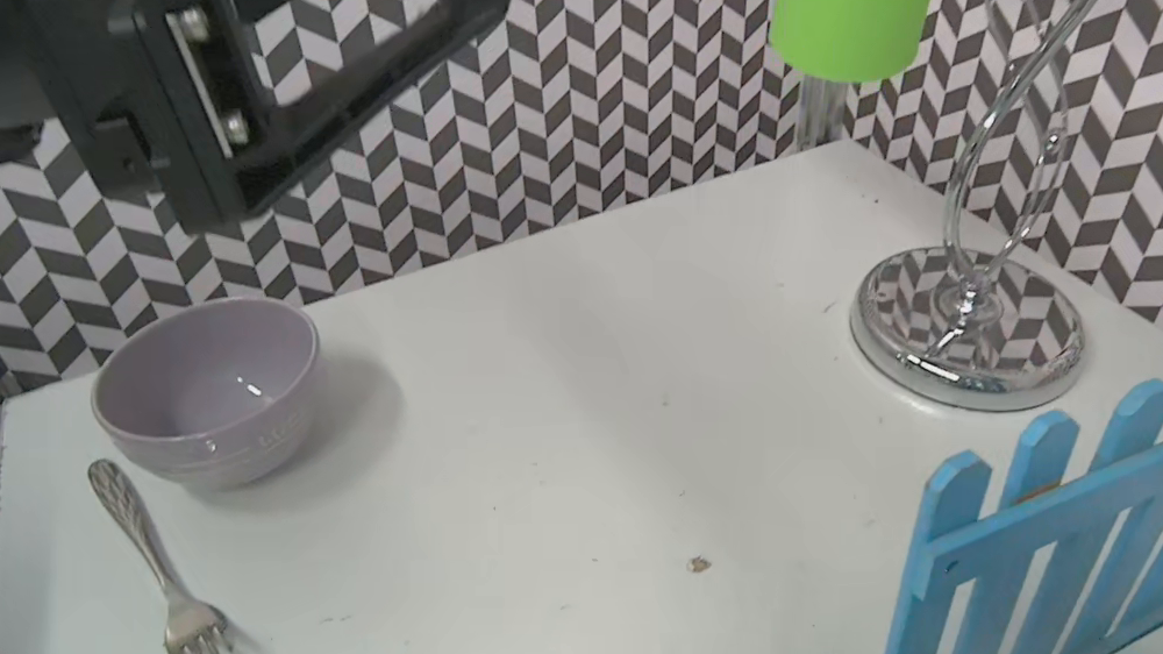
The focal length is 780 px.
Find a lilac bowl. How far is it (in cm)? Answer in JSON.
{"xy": [205, 392], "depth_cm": 47.0}
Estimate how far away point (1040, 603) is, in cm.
29.6
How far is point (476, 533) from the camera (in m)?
0.413
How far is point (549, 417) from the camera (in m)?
0.472
